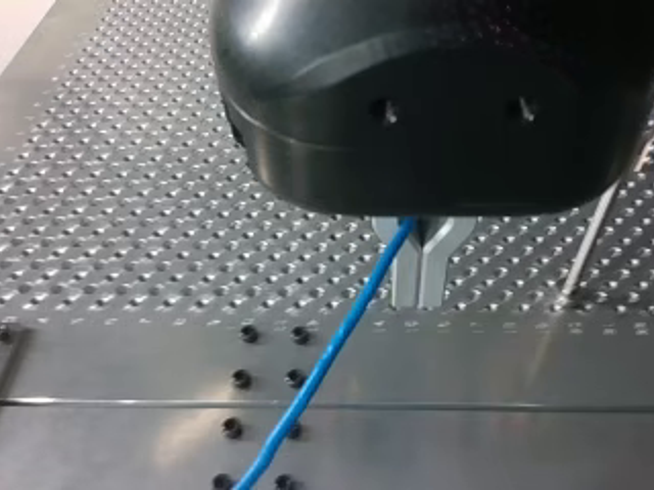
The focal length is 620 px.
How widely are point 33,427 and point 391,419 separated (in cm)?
18.7

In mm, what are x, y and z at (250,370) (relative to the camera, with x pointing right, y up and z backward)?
(-43, -72, -355)

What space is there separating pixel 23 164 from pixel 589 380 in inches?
16.76

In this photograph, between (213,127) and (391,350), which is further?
(213,127)

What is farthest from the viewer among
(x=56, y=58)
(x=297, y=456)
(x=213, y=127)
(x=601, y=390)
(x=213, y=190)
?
(x=56, y=58)

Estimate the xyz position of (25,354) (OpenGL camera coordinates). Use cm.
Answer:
(-17.1, -6.3, -36.6)

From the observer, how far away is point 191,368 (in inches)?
14.04

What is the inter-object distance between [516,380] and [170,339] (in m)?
0.20

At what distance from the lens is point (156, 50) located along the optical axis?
605mm

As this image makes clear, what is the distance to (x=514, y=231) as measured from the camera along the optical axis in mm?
427

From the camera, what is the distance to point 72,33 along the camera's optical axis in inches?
24.69

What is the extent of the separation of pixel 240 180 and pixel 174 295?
0.11 meters

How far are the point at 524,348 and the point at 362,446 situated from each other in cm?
11.5

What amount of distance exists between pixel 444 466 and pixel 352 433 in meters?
0.05

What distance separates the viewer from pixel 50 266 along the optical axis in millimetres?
414

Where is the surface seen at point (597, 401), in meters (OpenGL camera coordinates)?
(0.150, -0.087, -0.333)

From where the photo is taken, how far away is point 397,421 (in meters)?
0.33

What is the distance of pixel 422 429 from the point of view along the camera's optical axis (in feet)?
1.07

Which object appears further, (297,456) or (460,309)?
(460,309)

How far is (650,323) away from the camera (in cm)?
36.9

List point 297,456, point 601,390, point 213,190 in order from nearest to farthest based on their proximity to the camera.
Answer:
point 297,456 < point 601,390 < point 213,190

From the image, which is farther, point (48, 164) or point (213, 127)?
point (213, 127)

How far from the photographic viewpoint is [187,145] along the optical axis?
50.5 centimetres
